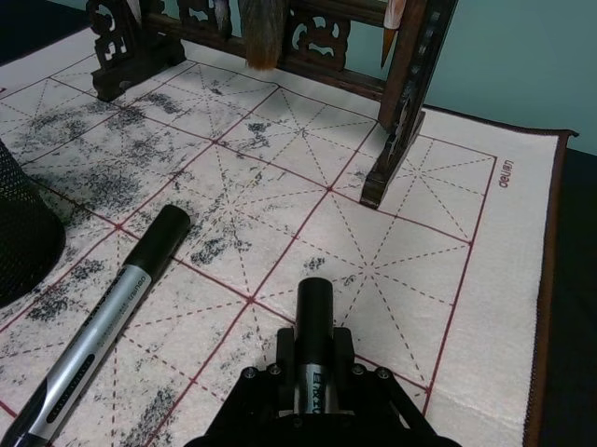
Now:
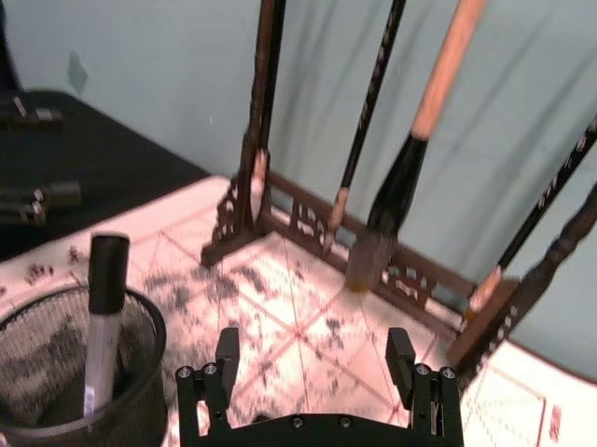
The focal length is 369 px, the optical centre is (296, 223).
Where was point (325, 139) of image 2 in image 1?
out of view
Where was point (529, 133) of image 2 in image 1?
out of view
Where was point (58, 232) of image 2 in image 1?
out of view
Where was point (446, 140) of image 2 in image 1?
out of view
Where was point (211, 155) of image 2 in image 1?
out of view
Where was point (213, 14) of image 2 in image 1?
out of view
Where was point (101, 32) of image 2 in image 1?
out of view
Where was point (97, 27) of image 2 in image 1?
out of view
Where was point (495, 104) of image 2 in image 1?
out of view
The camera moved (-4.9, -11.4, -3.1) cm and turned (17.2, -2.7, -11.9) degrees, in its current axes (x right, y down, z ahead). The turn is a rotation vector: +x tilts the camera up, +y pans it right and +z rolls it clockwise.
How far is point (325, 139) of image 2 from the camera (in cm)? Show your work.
In image 1: out of view, so can't triangulate
Depth: about 48.8 cm
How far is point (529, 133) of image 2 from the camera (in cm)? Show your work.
In image 1: out of view, so can't triangulate
Depth: about 35.6 cm
